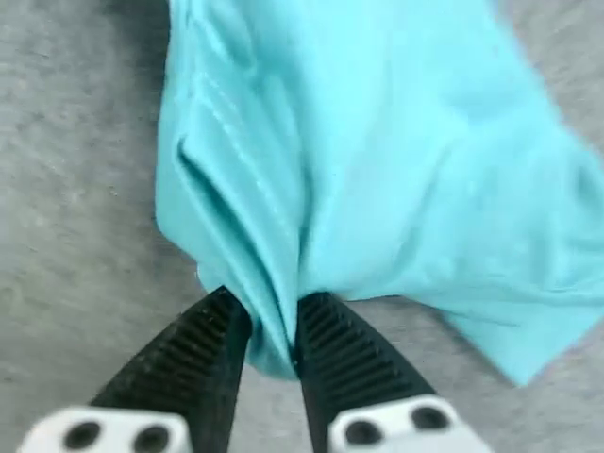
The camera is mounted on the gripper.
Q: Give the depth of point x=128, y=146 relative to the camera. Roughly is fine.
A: 19 centimeters.
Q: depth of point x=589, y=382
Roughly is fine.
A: 25 centimeters.
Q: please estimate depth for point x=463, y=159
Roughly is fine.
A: 17 centimeters.
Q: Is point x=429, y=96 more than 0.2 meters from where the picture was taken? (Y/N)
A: N.
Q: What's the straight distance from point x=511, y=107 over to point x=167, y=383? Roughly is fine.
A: 16 centimeters.
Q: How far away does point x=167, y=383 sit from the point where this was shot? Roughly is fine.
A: 9 centimeters.
